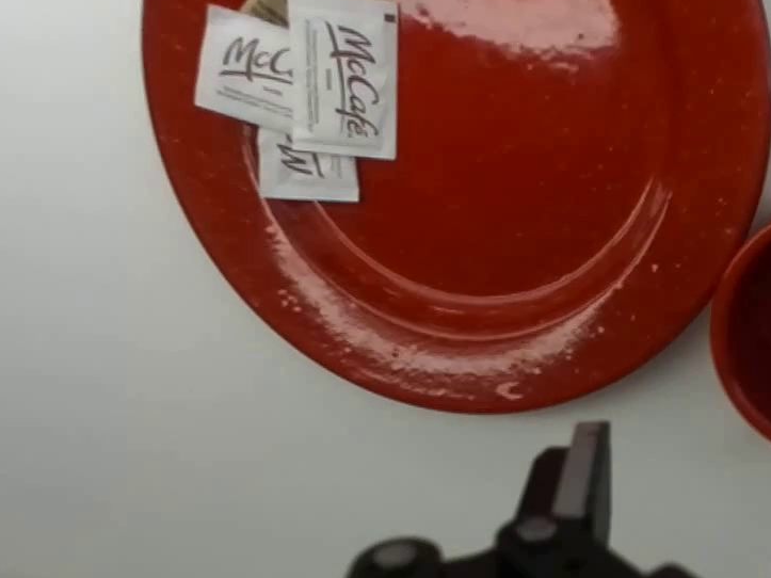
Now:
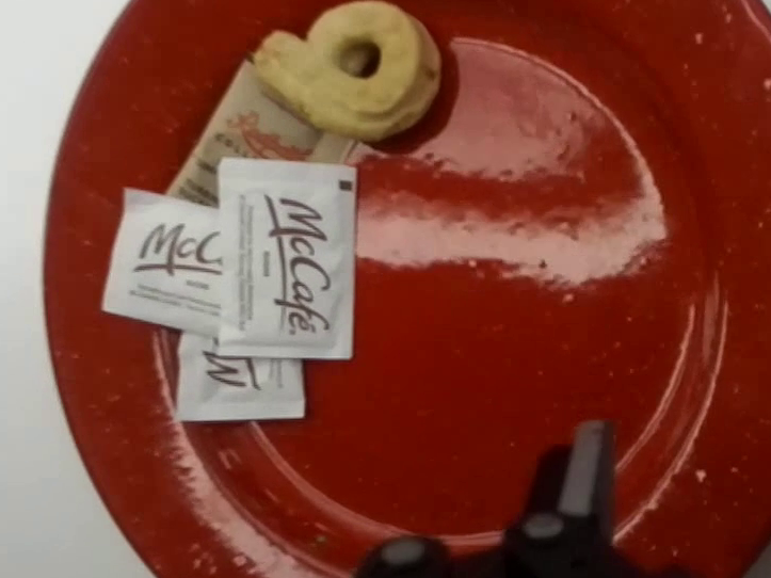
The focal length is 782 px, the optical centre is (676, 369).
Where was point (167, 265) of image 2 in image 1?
[247, 72]
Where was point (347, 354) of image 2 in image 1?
[392, 155]
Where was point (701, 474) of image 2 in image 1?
[654, 266]
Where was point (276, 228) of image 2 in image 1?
[336, 51]
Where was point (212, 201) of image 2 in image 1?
[281, 21]
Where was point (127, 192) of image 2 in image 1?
[209, 7]
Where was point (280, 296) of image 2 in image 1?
[340, 107]
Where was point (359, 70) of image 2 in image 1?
out of view
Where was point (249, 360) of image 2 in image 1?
[314, 154]
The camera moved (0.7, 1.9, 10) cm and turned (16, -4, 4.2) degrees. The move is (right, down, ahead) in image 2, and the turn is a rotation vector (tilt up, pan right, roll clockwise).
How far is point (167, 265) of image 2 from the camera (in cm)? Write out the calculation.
Same point in image 1: (247, 72)
Lens distortion: small
Corrected for the turn = (247, 72) rotated by (-16, 4, -4.2) degrees = (326, 336)
Disparity in x = 326 - 167 = 159 px
Pixels from centre = 326 - 676 = -350 px
Depth = (focal length × move right - pixels from centre × move ahead) / disparity = (782 × 0.7 - (-350) × 10) / 159 = (547.4 - (-3500)) / 159 = 4047.4 / 159 = 25.5 cm
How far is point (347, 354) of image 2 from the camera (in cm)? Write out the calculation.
Same point in image 1: (392, 155)
Lens distortion: small
Corrected for the turn = (392, 155) rotated by (-16, 4, -4.2) degrees = (454, 399)
Disparity in x = 454 - 347 = 107 px
Pixels from centre = 454 - 676 = -222 px
Depth = (focal length × move right - pixels from centre × move ahead) / disparity = (782 × 0.7 - (-222) × 10) / 107 = (547.4 - (-2220)) / 107 = 2767.4 / 107 = 25.9 cm
